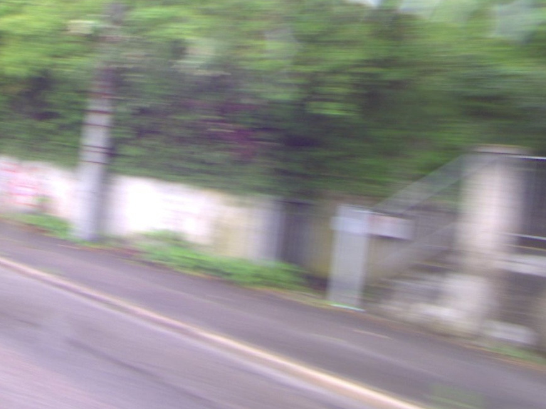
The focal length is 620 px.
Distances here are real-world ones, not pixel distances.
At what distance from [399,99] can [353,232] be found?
2.10 m

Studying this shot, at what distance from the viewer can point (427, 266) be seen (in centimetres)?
869

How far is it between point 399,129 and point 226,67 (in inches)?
100

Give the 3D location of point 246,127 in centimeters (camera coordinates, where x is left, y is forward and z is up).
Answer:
(38, 845, 100)

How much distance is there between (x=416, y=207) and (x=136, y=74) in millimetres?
4577

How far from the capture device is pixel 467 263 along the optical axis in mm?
7189

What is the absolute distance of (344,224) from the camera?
9258mm

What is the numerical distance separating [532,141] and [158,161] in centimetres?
495

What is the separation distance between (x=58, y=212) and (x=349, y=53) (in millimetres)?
5879

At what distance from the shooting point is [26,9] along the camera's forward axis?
1146 centimetres

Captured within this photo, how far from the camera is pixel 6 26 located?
9.59 metres

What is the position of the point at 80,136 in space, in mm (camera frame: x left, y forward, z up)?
(3651, 11362, 1236)

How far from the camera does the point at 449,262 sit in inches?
287

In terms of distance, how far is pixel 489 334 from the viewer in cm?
704

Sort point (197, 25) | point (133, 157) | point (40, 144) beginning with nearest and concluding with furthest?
point (197, 25), point (133, 157), point (40, 144)

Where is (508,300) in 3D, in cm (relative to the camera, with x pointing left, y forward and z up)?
(-233, 698, -93)

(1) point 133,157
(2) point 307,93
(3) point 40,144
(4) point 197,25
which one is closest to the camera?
(4) point 197,25

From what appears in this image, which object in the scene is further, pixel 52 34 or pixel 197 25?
pixel 52 34

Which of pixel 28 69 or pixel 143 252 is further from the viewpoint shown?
pixel 28 69

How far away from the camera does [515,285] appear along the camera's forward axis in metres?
6.94

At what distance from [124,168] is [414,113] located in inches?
172

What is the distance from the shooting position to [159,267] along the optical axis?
8.68 m

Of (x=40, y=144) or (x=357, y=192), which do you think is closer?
(x=357, y=192)
